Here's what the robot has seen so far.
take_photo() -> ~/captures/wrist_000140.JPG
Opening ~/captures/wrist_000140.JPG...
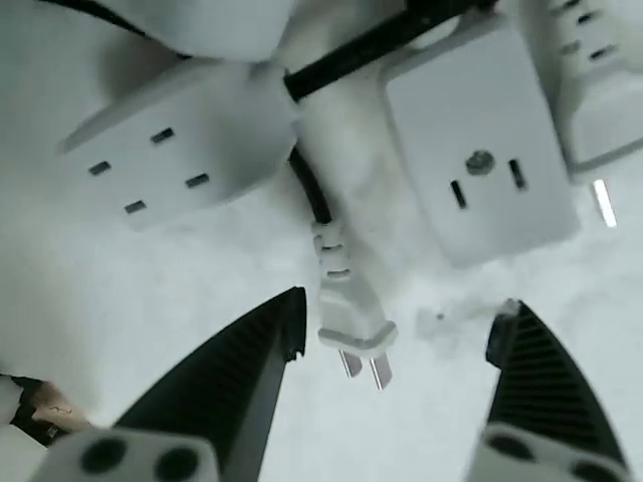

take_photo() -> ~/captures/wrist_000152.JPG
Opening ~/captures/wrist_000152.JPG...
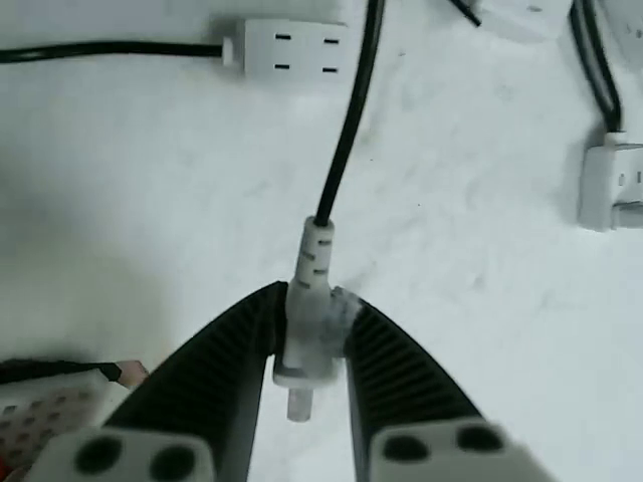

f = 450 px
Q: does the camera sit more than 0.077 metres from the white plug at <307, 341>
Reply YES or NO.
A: YES
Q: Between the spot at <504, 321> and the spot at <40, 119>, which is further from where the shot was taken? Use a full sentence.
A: Measured from the camera, the farther of the spot at <40, 119> and the spot at <504, 321> is the spot at <504, 321>.
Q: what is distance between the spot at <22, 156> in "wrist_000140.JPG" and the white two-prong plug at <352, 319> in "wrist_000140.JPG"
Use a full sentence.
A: distance from the spot at <22, 156> in "wrist_000140.JPG" to the white two-prong plug at <352, 319> in "wrist_000140.JPG" is roughly 0.108 metres
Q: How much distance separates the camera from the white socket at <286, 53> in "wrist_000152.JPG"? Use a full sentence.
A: In camera coordinates, the white socket at <286, 53> in "wrist_000152.JPG" has a depth of 0.201 metres.
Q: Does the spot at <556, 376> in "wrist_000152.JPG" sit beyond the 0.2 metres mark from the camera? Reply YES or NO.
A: YES
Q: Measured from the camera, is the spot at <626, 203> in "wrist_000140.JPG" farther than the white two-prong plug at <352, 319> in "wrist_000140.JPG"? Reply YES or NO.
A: NO
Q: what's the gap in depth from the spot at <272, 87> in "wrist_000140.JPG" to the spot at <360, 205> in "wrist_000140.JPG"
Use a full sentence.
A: The spot at <360, 205> in "wrist_000140.JPG" is farther from the camera than the spot at <272, 87> in "wrist_000140.JPG" by 0.027 metres.
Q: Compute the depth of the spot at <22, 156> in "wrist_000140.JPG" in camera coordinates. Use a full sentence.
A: The camera is separated from the spot at <22, 156> in "wrist_000140.JPG" by 0.133 metres.
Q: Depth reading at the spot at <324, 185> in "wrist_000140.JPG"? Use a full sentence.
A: Relative to the camera, the spot at <324, 185> in "wrist_000140.JPG" sits at a depth of 0.123 metres.
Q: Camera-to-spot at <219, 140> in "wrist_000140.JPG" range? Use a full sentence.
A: From the lens, the spot at <219, 140> in "wrist_000140.JPG" is about 0.099 metres away.
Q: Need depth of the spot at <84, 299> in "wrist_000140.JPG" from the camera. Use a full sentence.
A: Relative to the camera, the spot at <84, 299> in "wrist_000140.JPG" sits at a depth of 0.162 metres.
